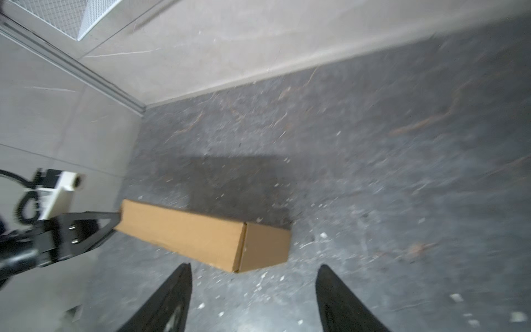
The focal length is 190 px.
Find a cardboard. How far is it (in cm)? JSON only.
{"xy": [233, 246], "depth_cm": 20.8}
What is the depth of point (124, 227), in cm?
31.5
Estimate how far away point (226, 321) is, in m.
0.352
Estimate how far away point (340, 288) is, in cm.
7.3
